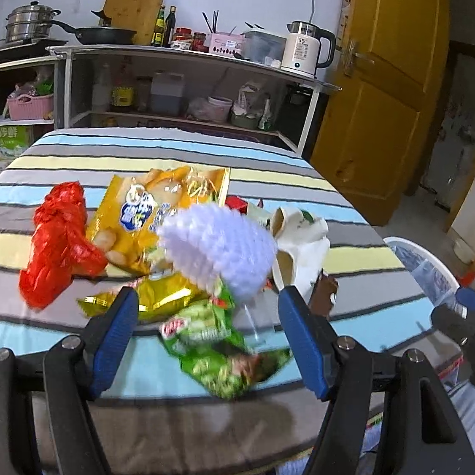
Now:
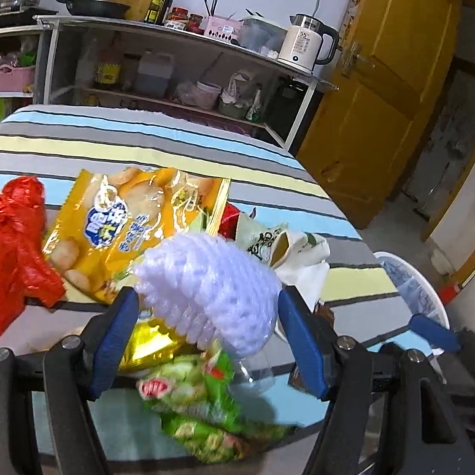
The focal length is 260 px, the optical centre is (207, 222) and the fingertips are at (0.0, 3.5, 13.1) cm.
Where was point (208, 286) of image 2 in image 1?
[207, 238]
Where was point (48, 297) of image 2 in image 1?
[93, 268]
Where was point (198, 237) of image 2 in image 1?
[204, 205]
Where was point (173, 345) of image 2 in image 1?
[188, 295]
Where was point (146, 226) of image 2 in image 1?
[169, 211]
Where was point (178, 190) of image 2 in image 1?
[192, 182]
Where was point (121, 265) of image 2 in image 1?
[151, 241]
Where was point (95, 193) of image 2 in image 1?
[127, 192]
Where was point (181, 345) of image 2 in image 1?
[194, 294]
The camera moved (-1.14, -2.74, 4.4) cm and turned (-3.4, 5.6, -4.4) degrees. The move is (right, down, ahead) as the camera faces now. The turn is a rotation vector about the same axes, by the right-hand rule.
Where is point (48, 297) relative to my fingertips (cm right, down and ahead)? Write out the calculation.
Same point in image 1: (93, 268)
Lens distortion: too large to triangulate
Depth by eye ≈ 13.0 cm
Right of the camera ≈ -9.5 cm
Down from the camera ≈ 4.5 cm
Offset = (right, down, depth) - fingertips = (-9.5, 4.5, 13.0) - (0.0, 3.5, 13.1) = (-9.5, 1.0, -0.1) cm
Between the fingers? no
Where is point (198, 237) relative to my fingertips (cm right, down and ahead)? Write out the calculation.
Same point in image 1: (204, 205)
Lens distortion: small
Without the rotation = (204, 205) rotated by (3.4, -5.6, 4.4) degrees = (180, 188)
Disparity in y = 188 - 237 = -49 px
Pixels from centre = 188 - 222 = -34 px
Depth = (focal length × move down - pixels from centre × move ahead) / disparity = (260 × (-2.74) - (-34) × 4.4) / (-49) = (-712.4 - (-149.6)) / (-49) = -562.8 / (-49) = 11.5 cm
Right of the camera = (x - centre x) × depth / focal length = (198 - 207) × 11.5 / 260 = -0.4 cm
Down from the camera = (y - centre y) × depth / focal length = (237 - 222) × 11.5 / 260 = 0.7 cm
Offset = (right, down, depth) - fingertips = (-0.4, 0.7, 11.5) - (0.0, 3.5, 13.1) = (-0.4, -2.8, -1.6) cm
Between the fingers? no
